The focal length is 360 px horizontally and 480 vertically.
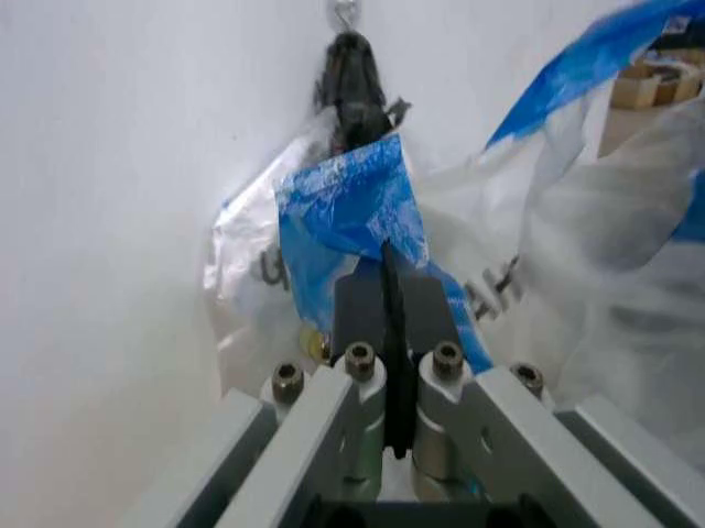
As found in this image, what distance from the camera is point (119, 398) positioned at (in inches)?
15.43

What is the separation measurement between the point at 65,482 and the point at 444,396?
48.7 cm

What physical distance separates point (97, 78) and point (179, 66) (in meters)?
0.066

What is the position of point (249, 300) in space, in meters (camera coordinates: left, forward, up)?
(0.108, 0.381, -0.027)

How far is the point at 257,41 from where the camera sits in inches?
13.63

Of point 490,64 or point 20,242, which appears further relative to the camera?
point 490,64

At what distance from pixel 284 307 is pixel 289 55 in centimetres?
19.7

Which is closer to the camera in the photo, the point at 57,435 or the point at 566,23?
the point at 57,435

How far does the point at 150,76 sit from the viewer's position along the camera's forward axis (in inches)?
12.57

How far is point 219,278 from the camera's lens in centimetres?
37.5

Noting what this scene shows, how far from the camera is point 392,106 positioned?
0.422 m

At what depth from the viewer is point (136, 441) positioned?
0.414 metres

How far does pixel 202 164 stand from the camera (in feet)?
1.178

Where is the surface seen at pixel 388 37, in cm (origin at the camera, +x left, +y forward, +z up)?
(-4.1, 39.9, 19.2)

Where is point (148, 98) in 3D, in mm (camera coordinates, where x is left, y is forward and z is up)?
(185, 324, 115)

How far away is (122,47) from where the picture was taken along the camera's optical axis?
12.00 inches

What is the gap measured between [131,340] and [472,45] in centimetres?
47.5

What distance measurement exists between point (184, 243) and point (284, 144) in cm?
13.2

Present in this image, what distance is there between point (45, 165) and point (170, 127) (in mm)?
104

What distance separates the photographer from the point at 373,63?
1.232ft

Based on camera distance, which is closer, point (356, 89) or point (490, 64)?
point (356, 89)
